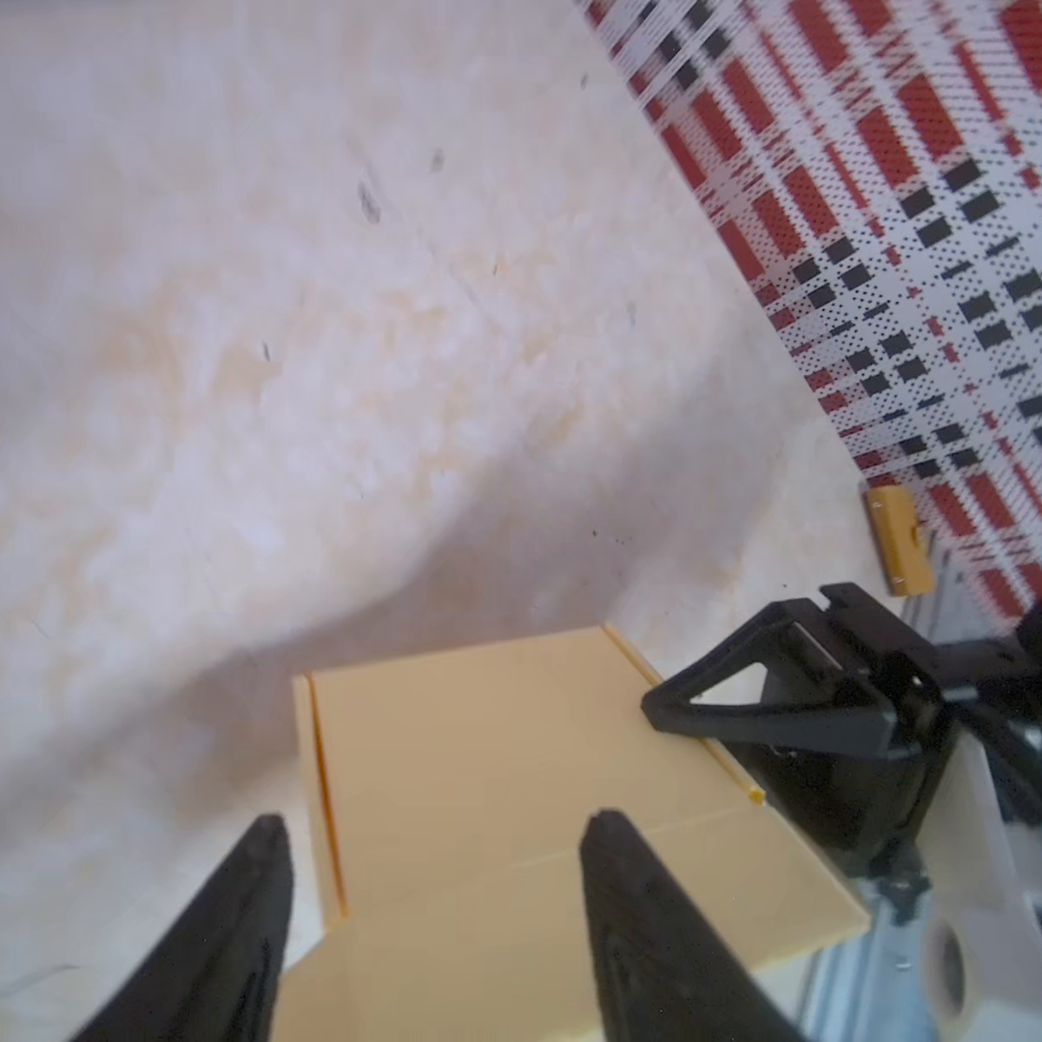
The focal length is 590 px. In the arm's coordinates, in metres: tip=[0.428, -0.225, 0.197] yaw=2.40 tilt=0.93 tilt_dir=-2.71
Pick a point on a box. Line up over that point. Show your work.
Box: at (494, 757)
Going straight down, the gripper lands at: (228, 797)
Error right in the image ~ 0.078 m
Error up in the image ~ 0.013 m
Image right, in the arm's axes = (cos(yaw), sin(yaw)) = (cos(2.40), sin(2.40)) = (-0.737, 0.675)
Image up, in the arm's axes = (-sin(yaw), cos(yaw)) = (-0.675, -0.737)
Move = error right * image right + error up * image up = 0.078 * (-0.737, 0.675) + 0.013 * (-0.675, -0.737) = (-0.066, 0.043) m
Target = tip + move = (0.428, -0.225) + (-0.066, 0.043) = (0.362, -0.182) m
Distance to move = sqrt((-0.066)**2 + 0.043**2) = 0.079 m
Lined up already (within 0.02 m)? 0.079 >= 0.02, so no
